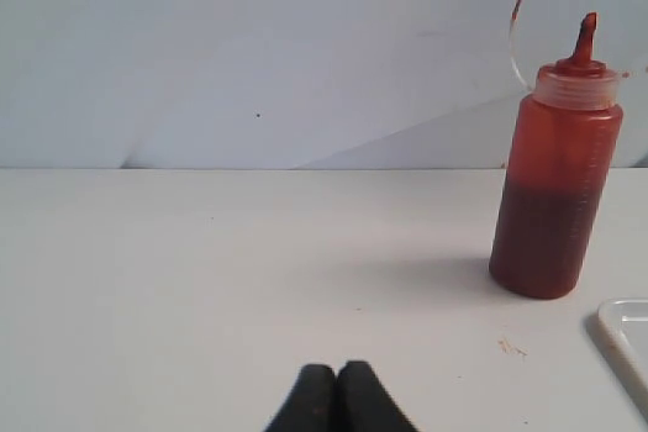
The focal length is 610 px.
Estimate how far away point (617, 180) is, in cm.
69.1
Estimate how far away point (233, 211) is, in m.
0.593
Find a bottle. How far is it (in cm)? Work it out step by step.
Location: (569, 120)
Opposite edges: (512, 141), (608, 167)
Size in pixels = √((608 − 512)² + (167 − 141)²) = 99 px
Real size ≈ 6.8 cm
Depth = focal length × real size / size in pixels = 610 × 6.8 / 99 = 41.9 cm
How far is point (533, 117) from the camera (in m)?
0.422
